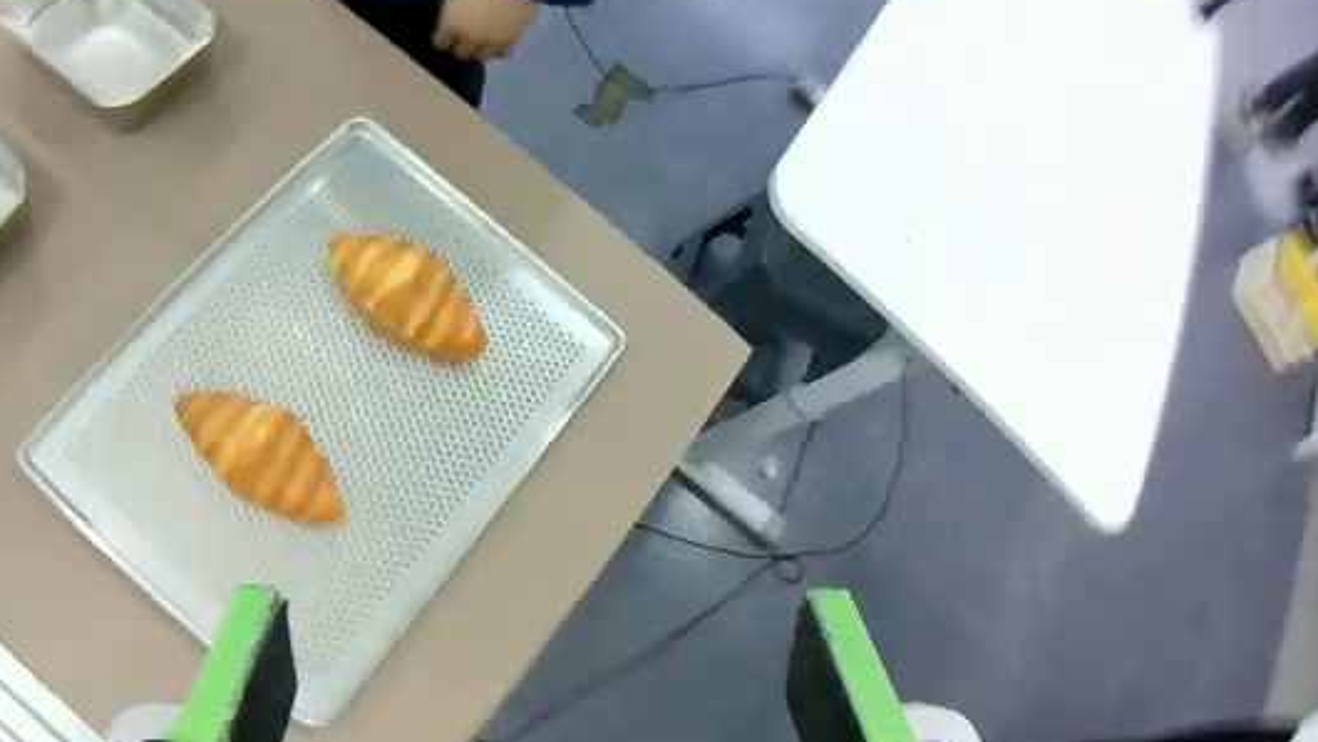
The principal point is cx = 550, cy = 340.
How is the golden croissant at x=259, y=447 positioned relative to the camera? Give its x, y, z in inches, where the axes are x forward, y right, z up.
[23.8, -8.0, -2.9]
